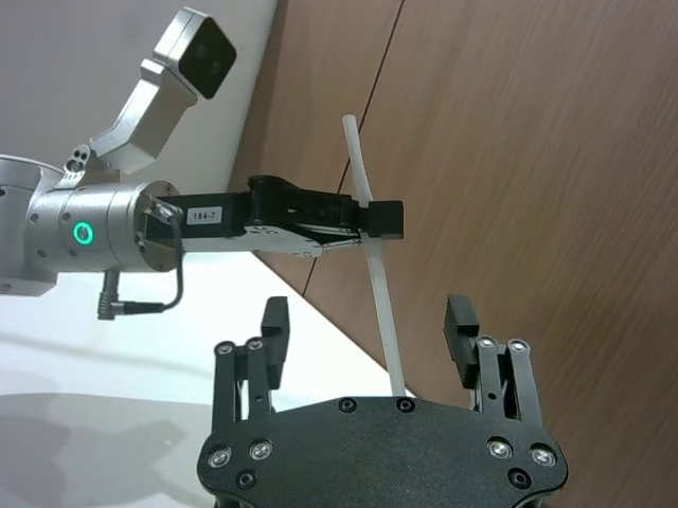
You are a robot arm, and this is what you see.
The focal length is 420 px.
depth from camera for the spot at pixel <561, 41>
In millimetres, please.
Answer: 484 mm
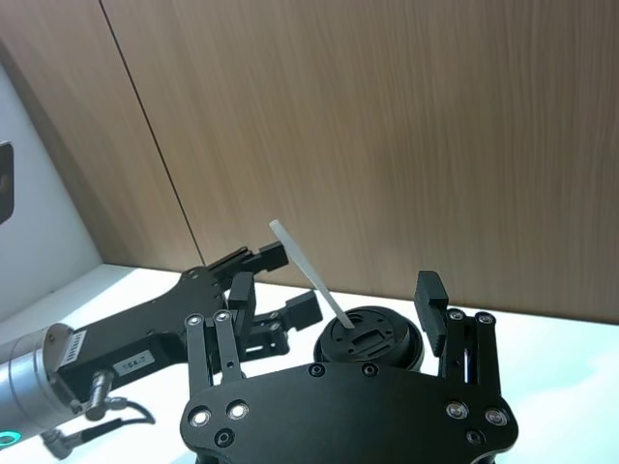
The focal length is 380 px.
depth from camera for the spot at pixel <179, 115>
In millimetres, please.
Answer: 578 mm
